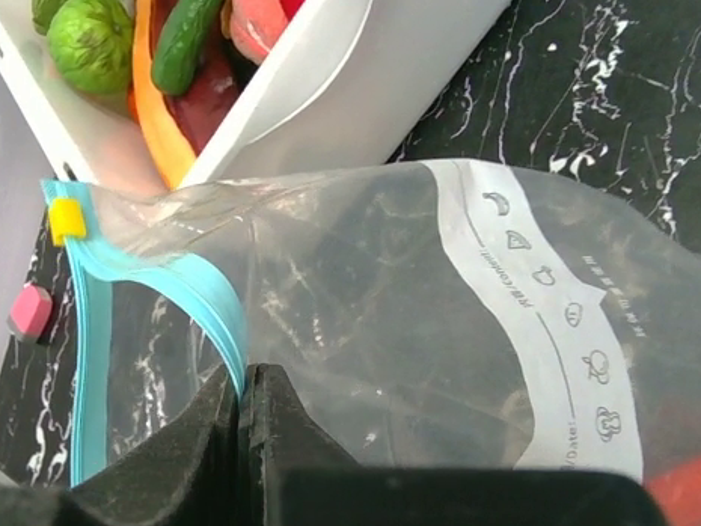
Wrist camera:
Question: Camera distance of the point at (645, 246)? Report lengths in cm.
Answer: 33.0 cm

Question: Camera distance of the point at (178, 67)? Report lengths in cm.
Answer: 43.2 cm

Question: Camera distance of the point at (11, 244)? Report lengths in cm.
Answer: 71.4 cm

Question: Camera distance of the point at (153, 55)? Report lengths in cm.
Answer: 48.1 cm

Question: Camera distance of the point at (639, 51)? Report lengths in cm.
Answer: 37.2 cm

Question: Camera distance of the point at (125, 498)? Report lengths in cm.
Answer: 7.1 cm

